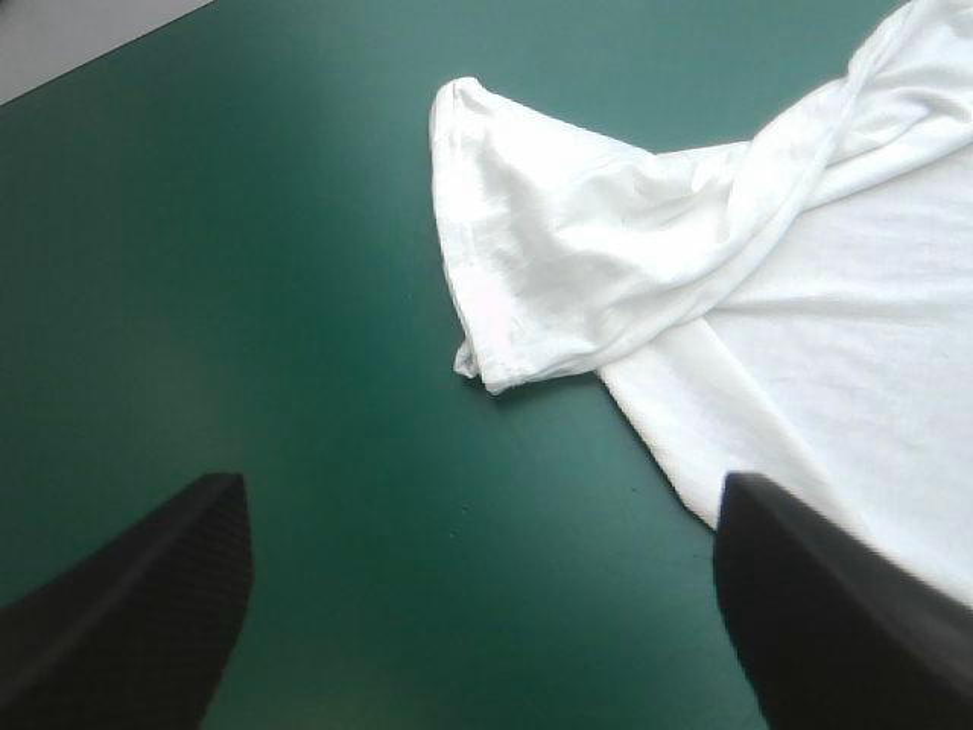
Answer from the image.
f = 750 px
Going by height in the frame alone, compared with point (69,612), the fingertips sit higher.
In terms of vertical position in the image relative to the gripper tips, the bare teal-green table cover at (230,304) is further up.
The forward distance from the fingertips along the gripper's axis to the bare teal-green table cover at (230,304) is 345 mm.
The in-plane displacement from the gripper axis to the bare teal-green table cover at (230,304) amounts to 154 mm to the left and 81 mm down.
